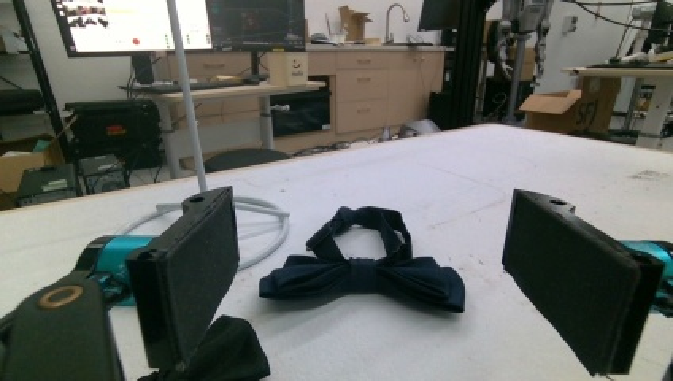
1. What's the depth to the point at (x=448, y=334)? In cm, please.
17.8 cm
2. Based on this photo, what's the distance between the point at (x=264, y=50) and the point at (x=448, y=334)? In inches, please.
76.1 in
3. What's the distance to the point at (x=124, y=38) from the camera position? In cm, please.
139.4 cm
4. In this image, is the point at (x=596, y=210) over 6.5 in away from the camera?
yes
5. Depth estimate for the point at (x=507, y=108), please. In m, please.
3.506 m
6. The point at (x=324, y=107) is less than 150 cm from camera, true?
no
